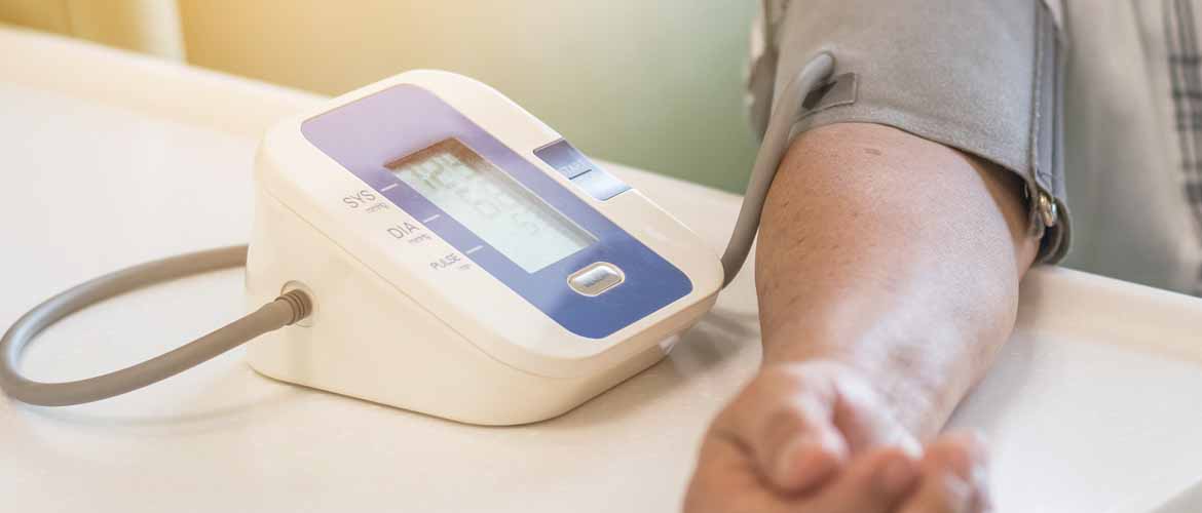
The picture puts the spot at x=1043, y=258 at a depth of 0.665 m.
The picture puts the white plastic monitor casing at a depth of 0.560 m.
The lcd display screen has a depth from the camera of 0.602 m.
